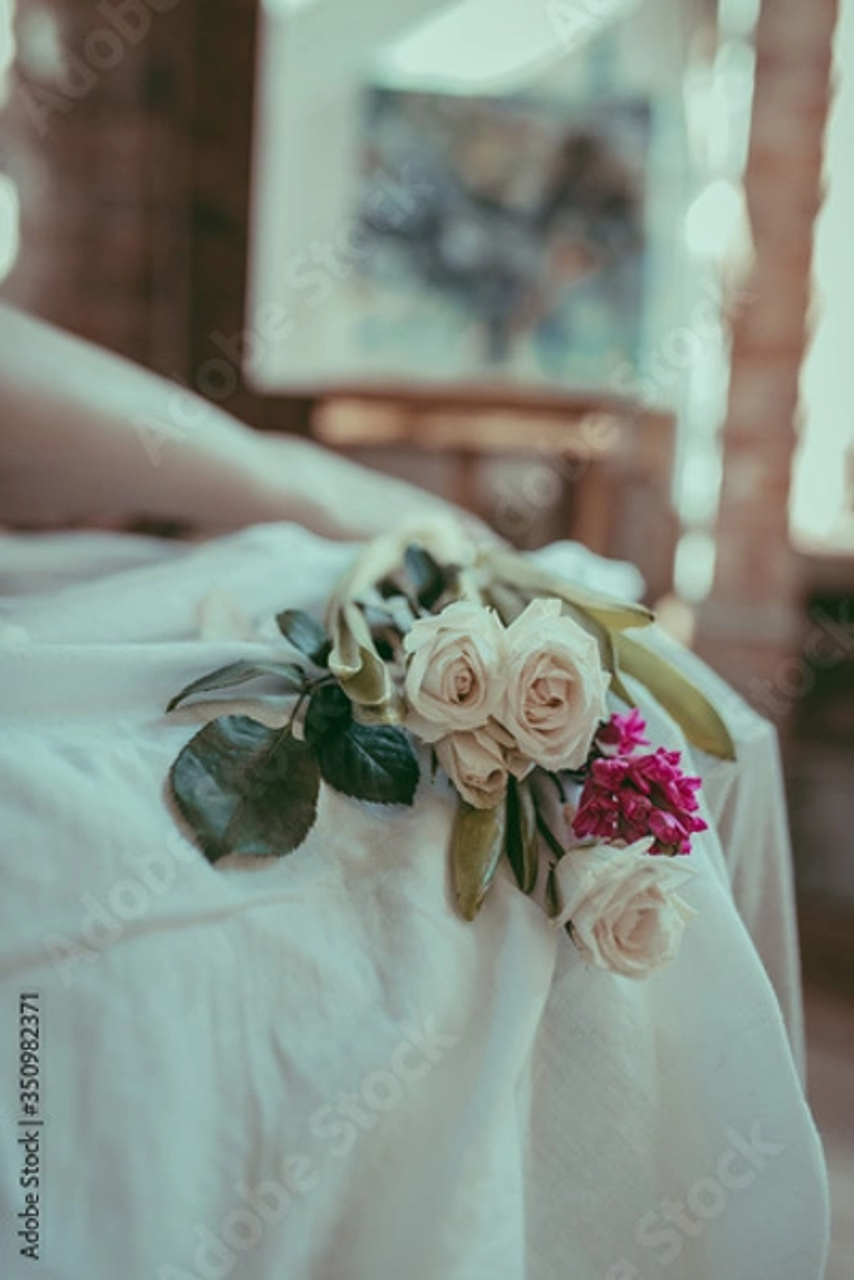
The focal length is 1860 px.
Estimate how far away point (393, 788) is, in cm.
74.8
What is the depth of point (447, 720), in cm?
74.0
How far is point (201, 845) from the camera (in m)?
0.726
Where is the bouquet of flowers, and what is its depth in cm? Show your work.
Location: (477, 732)
Edges: (195, 681), (694, 805)
Size in pixels = sqrt((694 - 195)^2 + (805 - 681)^2) = 514 px
Physical size ≈ 20.7 cm
Distance from the camera = focal length * physical size / size in pixels = 1860 * 20.7 / 514 = 74.9 cm
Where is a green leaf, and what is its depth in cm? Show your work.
Location: (246, 788)
Edges: (178, 758), (314, 818)
Size in pixels = sqrt((314 - 178)^2 + (818 - 758)^2) = 149 px
Physical size ≈ 5.9 cm
Distance from the camera = focal length * physical size / size in pixels = 1860 * 5.9 / 149 = 73.7 cm
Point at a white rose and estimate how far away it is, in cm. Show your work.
Location: (554, 685)
Edges: (545, 600), (560, 766)
Size in pixels = sqrt((560 - 545)^2 + (766 - 600)^2) = 167 px
Physical size ≈ 6.6 cm
Distance from the camera = focal length * physical size / size in pixels = 1860 * 6.6 / 167 = 73.5 cm
